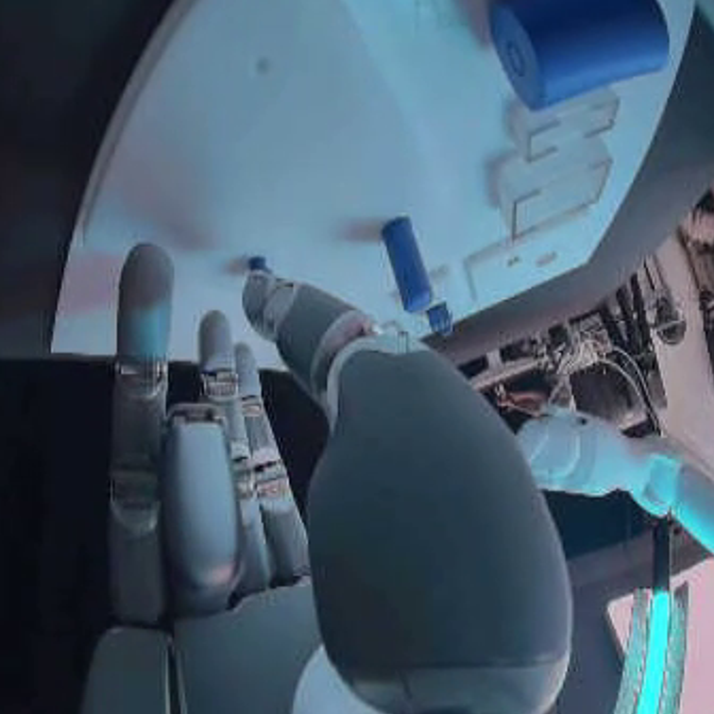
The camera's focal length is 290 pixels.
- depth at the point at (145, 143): 0.07 meters
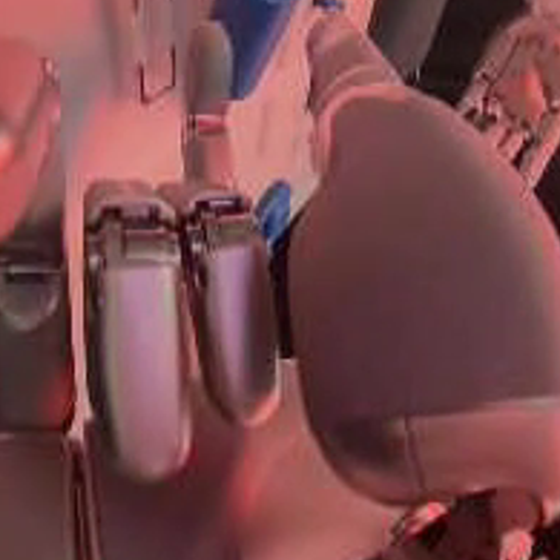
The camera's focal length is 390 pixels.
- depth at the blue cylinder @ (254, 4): 0.13 meters
